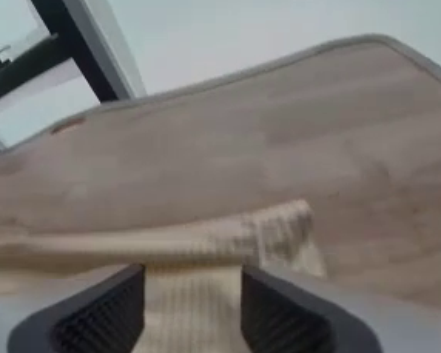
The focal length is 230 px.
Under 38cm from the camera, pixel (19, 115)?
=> No
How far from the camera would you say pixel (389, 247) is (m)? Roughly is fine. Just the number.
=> 0.15
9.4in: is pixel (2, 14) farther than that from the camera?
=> Yes
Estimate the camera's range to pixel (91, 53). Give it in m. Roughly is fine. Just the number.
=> 0.58
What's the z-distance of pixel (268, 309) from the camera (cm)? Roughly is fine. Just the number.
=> 9
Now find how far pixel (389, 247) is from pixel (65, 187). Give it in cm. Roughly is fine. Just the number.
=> 38
